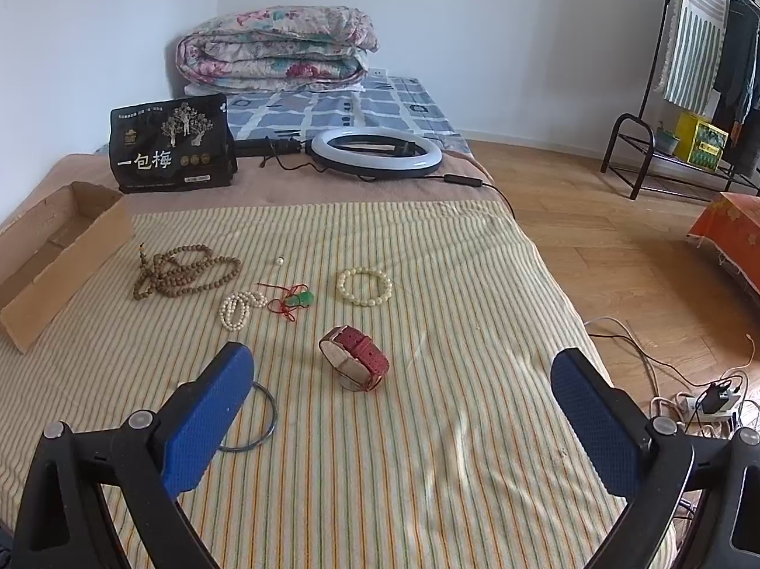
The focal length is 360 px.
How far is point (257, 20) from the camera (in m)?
1.01
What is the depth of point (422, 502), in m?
0.21
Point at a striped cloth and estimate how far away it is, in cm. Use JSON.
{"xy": [455, 477], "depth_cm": 22.7}
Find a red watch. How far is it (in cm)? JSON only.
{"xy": [352, 352], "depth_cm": 26.0}
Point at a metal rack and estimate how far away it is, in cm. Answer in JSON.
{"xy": [651, 150], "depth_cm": 139.7}
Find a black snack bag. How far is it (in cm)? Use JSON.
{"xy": [177, 145], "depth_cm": 50.5}
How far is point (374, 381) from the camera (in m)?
0.27
